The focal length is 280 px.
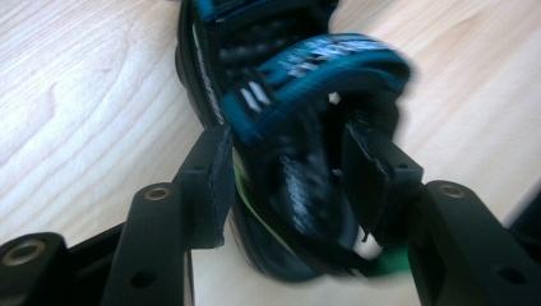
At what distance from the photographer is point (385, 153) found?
0.273 feet

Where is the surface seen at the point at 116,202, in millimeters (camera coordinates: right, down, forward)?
(-86, 28, 154)

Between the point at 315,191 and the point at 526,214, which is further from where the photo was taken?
the point at 526,214

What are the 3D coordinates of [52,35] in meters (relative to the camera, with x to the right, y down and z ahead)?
(-0.120, -0.065, 0.152)

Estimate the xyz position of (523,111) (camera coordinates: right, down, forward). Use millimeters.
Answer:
(182, -29, 196)

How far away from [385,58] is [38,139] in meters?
0.180

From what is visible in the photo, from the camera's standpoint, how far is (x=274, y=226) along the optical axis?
115 mm

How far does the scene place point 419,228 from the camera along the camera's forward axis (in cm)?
7.4

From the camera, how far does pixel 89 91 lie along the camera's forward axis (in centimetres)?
15.4

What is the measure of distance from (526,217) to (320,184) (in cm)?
17.8

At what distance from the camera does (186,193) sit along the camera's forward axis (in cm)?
7.6

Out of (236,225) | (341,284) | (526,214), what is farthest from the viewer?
(526,214)

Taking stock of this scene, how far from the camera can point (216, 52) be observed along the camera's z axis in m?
0.127

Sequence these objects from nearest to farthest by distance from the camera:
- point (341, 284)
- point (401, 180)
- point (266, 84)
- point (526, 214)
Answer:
1. point (401, 180)
2. point (266, 84)
3. point (341, 284)
4. point (526, 214)

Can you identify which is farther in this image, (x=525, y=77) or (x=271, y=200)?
(x=525, y=77)

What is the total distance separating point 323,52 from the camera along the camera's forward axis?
0.106m

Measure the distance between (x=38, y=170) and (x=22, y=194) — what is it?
0.015 metres

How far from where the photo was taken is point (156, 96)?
0.159m

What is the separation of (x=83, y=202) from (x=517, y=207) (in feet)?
0.921

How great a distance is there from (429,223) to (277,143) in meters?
0.062

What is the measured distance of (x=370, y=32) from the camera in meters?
0.181

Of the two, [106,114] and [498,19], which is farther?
[498,19]
